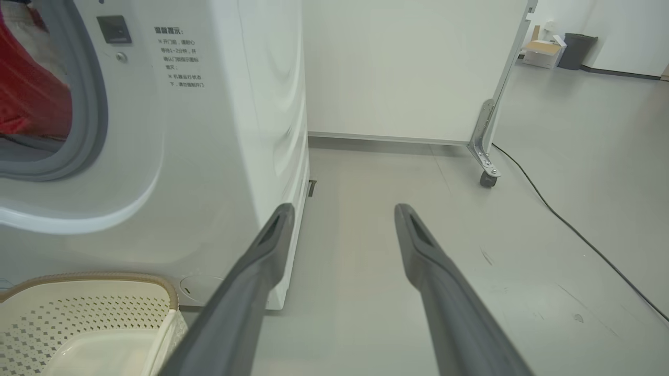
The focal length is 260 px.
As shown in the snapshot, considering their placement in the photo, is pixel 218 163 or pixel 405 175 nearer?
pixel 218 163

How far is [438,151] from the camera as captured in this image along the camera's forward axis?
97.4 cm

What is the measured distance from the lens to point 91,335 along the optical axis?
40.9cm

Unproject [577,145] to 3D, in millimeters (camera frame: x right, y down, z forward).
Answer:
(1043, -176, 1059)

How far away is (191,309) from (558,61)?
10.320 ft

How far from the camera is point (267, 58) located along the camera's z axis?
301 millimetres

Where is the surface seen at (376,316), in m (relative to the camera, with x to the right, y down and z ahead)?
(0.080, 0.239, 0.473)

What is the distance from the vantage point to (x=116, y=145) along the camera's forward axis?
0.262 meters

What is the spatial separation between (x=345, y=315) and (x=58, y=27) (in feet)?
1.705

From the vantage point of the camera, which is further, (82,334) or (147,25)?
(82,334)

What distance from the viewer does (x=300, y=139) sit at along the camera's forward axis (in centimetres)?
56.8

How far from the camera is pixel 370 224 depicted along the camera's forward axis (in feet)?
2.162

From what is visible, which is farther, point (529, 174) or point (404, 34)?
point (529, 174)

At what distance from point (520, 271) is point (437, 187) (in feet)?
1.029

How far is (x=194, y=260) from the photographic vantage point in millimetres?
357

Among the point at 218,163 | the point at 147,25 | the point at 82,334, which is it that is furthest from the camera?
the point at 82,334

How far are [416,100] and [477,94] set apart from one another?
181mm

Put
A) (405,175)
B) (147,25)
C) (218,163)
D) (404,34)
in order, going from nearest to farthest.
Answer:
(147,25)
(218,163)
(404,34)
(405,175)

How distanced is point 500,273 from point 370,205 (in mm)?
337

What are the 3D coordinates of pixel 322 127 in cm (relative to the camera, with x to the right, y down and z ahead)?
(-3.6, -20.2, 87.6)

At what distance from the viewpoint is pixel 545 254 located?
600 mm

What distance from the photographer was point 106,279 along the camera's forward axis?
367 mm

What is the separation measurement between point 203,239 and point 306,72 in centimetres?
59.8
